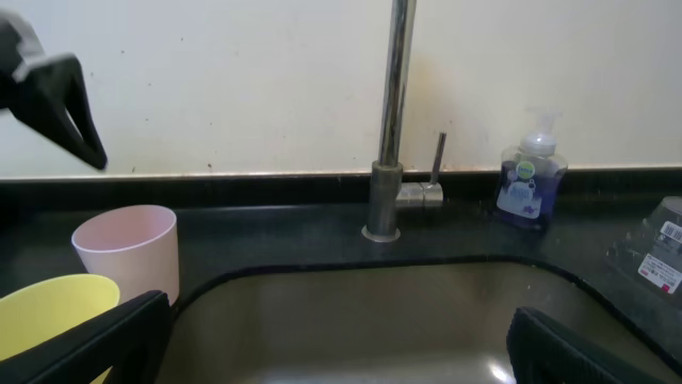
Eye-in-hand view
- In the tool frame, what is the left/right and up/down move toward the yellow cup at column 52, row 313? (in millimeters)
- left: 198 millimeters, down: 106 millimeters
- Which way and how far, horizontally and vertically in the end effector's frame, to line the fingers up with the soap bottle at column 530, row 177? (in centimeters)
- right: 24.2 centimeters, down: 11.8 centimeters
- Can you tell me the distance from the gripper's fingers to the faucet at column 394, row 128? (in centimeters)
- 31.6 centimeters
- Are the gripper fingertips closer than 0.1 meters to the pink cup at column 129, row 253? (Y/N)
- N
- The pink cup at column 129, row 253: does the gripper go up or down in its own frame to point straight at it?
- down
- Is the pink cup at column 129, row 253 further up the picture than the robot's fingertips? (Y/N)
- Y
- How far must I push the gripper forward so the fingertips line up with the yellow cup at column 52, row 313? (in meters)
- 0.097 meters
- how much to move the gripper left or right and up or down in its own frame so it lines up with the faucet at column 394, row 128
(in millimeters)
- right: 55 millimeters, down: 42 millimeters
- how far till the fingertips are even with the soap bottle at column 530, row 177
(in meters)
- 0.345 meters
